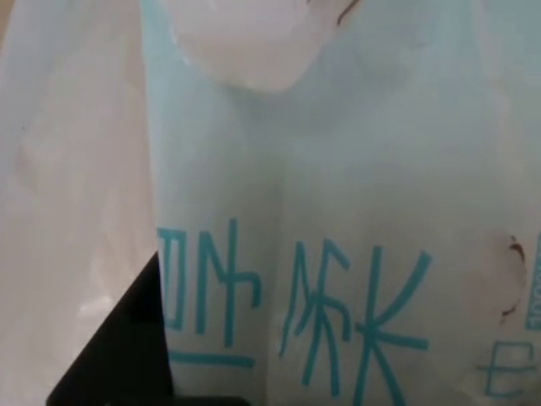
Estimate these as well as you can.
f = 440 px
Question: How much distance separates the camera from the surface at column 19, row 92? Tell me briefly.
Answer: Approximately 27.1 centimeters.

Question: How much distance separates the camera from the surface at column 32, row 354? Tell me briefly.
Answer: Approximately 26.5 centimeters.

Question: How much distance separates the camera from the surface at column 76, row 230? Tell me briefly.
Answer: Approximately 26.4 centimeters.

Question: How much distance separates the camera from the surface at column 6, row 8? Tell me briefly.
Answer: Approximately 27.3 centimeters.

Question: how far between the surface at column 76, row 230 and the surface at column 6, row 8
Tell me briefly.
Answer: Around 13.4 centimeters, point to point.

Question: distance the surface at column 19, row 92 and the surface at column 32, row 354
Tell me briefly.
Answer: Roughly 14.9 centimeters in a straight line.

